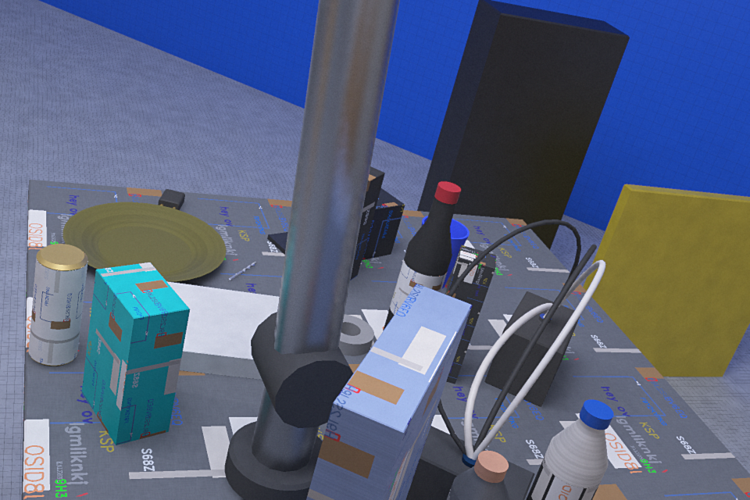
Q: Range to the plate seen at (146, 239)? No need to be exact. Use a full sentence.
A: The plate seen at (146, 239) appears at a camera distance of 132 centimeters.
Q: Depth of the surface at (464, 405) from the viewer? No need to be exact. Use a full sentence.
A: Seen from the camera, the surface at (464, 405) lies at a depth of 116 centimeters.
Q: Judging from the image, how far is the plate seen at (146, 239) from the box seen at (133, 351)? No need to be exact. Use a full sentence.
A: The estimated distance from the box seen at (133, 351) to the plate seen at (146, 239) is 45 centimeters.
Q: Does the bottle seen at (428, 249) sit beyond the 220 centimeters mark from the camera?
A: no
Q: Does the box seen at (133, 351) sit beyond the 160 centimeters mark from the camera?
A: no
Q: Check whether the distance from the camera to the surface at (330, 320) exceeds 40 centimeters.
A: yes
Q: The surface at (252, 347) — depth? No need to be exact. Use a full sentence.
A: From the lens, the surface at (252, 347) is about 91 centimeters away.
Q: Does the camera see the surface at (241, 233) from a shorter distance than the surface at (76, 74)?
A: yes
